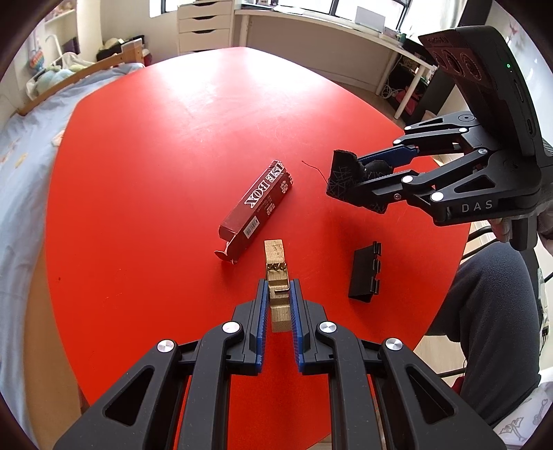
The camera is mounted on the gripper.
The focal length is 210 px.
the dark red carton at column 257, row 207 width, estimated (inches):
1.0
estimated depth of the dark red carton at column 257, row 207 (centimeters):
15.5
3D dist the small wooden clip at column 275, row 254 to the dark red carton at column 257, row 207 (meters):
0.041
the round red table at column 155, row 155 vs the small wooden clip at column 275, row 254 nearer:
small wooden clip
